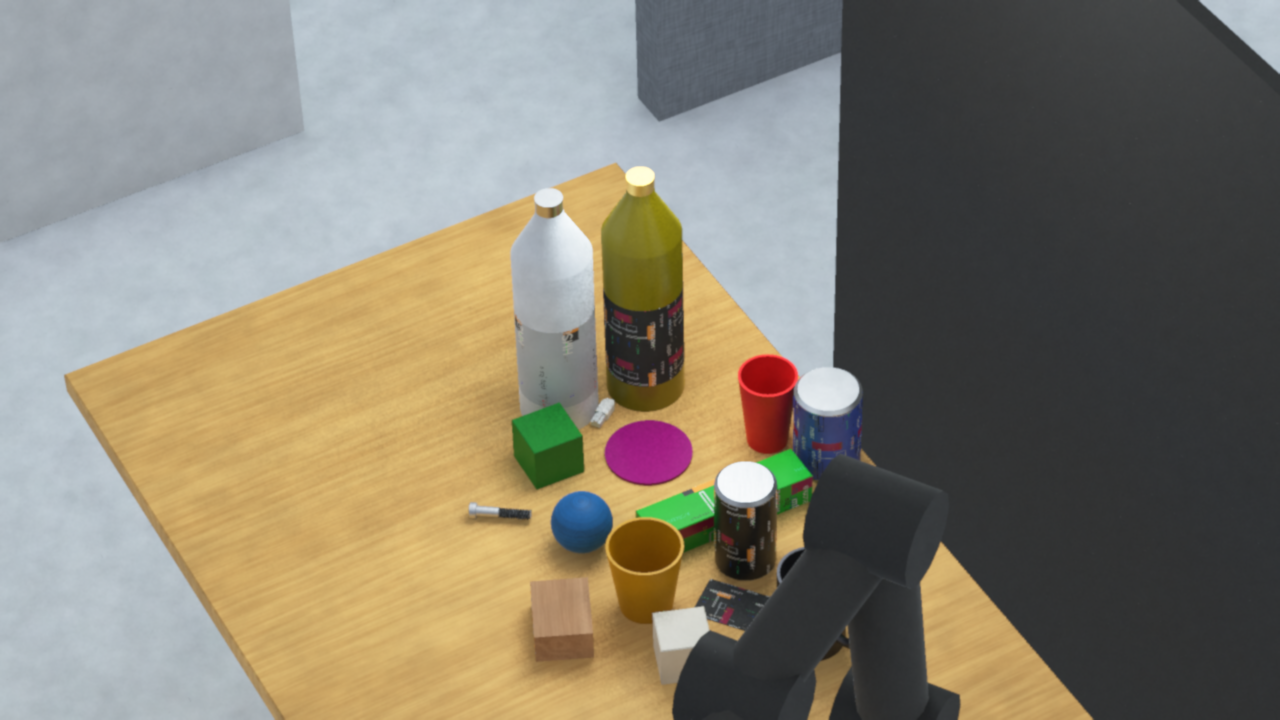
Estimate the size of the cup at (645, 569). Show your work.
Physical size ~ 11.1 cm
Opposite edges: (645, 517), (645, 623)
Size in the image = 623 - 517 = 106 px
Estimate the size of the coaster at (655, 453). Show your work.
Physical size ~ 9.6 cm
Opposite edges: (605, 453), (692, 453)
Size in the image = 692 - 605 = 87 px
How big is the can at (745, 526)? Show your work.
Physical size ~ 13.1 cm
Opposite edges: (745, 462), (745, 580)
Size in the image = 580 - 462 = 118 px
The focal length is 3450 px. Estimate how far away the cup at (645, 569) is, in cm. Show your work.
Depth = focal length * physical size / size in the image = 3450 * 11.1 / 106 = 361.3 cm
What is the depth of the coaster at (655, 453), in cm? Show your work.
Depth = focal length * physical size / size in the image = 3450 * 9.6 / 87 = 380.7 cm
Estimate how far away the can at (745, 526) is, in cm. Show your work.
Depth = focal length * physical size / size in the image = 3450 * 13.1 / 118 = 383.0 cm
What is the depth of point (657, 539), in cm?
362.0
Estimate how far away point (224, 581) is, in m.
3.678
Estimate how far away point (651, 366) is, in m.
3.798
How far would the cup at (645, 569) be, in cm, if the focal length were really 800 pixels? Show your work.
Depth = focal length * physical size / size in the image = 800 * 11.1 / 106 = 83.8 cm
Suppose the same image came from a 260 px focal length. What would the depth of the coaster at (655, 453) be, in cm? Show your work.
Depth = focal length * physical size / size in the image = 260 * 9.6 / 87 = 28.7 cm
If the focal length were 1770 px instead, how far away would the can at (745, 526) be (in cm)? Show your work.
Depth = focal length * physical size / size in the image = 1770 * 13.1 / 118 = 196.5 cm
